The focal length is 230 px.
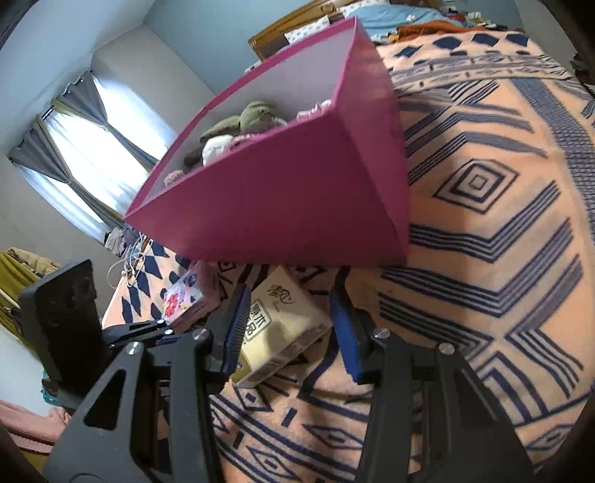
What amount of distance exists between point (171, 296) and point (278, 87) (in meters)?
0.295

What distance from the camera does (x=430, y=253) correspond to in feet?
0.382

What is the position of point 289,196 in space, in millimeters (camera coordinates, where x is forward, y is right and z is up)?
(95, 1, 15)

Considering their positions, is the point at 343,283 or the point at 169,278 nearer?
the point at 343,283

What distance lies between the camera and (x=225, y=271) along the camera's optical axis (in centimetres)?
22.4

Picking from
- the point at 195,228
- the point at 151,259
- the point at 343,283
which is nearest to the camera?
the point at 343,283

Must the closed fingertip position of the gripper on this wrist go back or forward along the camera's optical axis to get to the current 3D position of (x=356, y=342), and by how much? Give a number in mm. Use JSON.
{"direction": "back", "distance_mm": 57}

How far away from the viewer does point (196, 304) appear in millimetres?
186

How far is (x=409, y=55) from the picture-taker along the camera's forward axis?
0.802 feet

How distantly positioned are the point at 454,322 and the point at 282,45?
2340mm

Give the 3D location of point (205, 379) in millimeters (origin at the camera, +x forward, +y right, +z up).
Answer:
(62, -28, -49)

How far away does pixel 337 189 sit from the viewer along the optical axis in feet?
0.270

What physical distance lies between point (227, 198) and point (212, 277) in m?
0.131

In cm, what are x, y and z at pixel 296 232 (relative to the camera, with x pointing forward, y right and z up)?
(12.3, 0.4, 0.0)

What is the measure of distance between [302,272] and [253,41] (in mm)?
2492

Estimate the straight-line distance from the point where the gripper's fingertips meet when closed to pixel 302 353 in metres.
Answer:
0.042

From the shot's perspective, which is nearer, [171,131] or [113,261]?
[113,261]

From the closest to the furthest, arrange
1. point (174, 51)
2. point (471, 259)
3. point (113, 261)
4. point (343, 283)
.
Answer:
point (471, 259), point (343, 283), point (113, 261), point (174, 51)

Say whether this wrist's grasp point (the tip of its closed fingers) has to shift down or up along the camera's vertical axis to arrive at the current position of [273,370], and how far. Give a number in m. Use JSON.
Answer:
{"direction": "down", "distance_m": 0.051}

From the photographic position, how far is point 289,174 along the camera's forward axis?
3.24 inches

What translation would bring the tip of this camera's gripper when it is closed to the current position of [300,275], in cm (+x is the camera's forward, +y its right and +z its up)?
(3.8, 0.8, 0.5)

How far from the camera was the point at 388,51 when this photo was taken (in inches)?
11.67

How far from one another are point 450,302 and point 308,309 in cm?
8.0

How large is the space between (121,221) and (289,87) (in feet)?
8.071

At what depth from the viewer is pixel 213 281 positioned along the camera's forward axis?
0.213 metres

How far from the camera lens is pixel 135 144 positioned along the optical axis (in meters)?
2.011

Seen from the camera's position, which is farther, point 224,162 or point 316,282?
point 316,282
